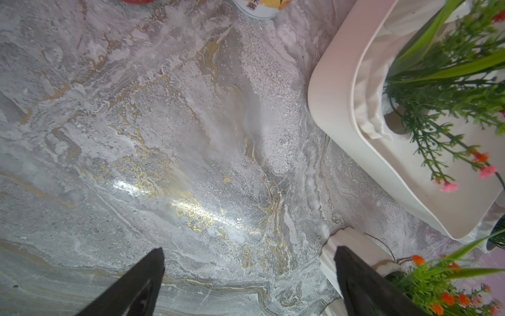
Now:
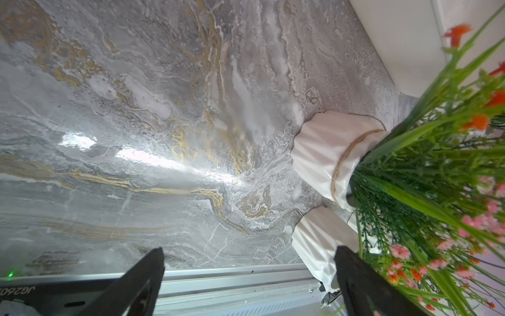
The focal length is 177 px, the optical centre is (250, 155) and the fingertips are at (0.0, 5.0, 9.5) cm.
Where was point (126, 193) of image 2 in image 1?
[208, 290]
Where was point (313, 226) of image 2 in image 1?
[333, 314]
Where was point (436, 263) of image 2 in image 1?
out of view
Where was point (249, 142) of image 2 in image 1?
[290, 252]
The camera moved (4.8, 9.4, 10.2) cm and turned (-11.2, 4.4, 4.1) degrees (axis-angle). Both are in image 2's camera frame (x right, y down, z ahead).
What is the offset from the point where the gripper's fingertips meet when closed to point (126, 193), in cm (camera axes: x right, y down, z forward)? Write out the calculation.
In image 1: (208, 290)
Lens distortion: small
Without the rotation = (208, 290) rotated by (11.2, -4.4, -4.1) degrees = (207, 246)
Disparity in x = 207 - 126 = 81 px
Pixels from centre = 207 - 250 = -43 px
Depth = (focal length * move right - pixels from centre * move ahead) / disparity = (177 * 4.8 - (-43) * 10.2) / 81 = (849.6 - (-438.6)) / 81 = 1288.2 / 81 = 15.9 cm
Right of the camera ≈ -11.1 cm
Down from the camera ≈ 3.2 cm
From the fingertips = (right, down, depth) - fingertips = (-11.1, 3.2, 15.9) - (0.0, 5.0, 9.5) = (-11.1, -1.8, 6.4) cm
Would closing now pinch that exact spot? no
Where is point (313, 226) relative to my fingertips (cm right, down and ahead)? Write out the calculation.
In image 1: (333, 314)
Lens distortion: small, but non-square pixels can throw off triangulation
Depth ≈ 27.5 cm
Right of the camera ≈ 9.8 cm
Down from the camera ≈ 10.3 cm
From the fingertips = (right, down, depth) - fingertips = (9.8, 10.3, 27.5) - (0.0, 5.0, 9.5) = (9.8, 5.3, 18.0) cm
Would closing now pinch that exact spot? no
